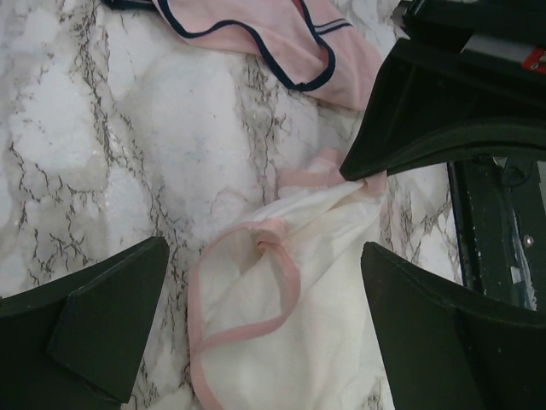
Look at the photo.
What's the distance from my viewpoint to the point at column 88, row 20? About 22.1cm from the camera.
What depth does the camera see the point at column 462, row 244 at? Approximately 32.4cm.
Can you tell how far the point at column 398, row 366 is from the camera? Around 10.3cm.
How far apart, point to point, are the point at column 72, row 256 and the point at column 398, row 366? Estimated: 17.8cm.
How far into the scene is the point at column 72, row 256, counting from the camera? Depth: 18.9cm.
depth from camera for the point at column 314, row 82 It's roughly 26.7cm from the lens.
